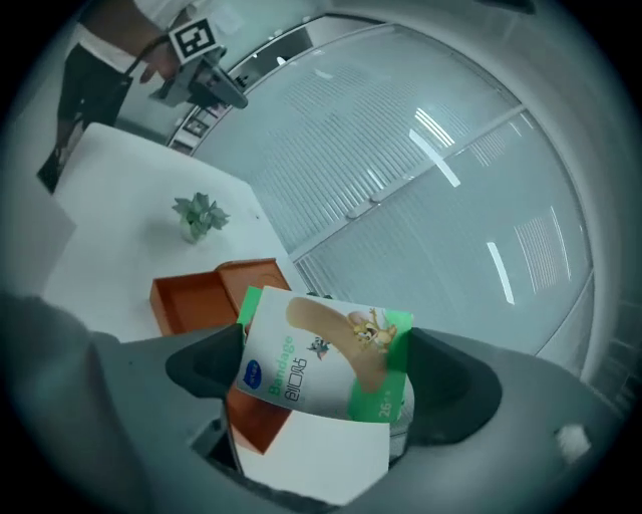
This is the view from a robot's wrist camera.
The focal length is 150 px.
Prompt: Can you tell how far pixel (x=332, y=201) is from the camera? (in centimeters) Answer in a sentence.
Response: It's 52.4 cm away.

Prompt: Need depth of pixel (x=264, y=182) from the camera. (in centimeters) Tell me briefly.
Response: About 59.6 cm.

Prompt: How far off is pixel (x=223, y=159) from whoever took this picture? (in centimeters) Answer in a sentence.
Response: Pixel (x=223, y=159) sits about 66.5 cm away.

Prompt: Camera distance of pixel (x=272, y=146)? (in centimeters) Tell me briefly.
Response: Close to 58.4 cm.

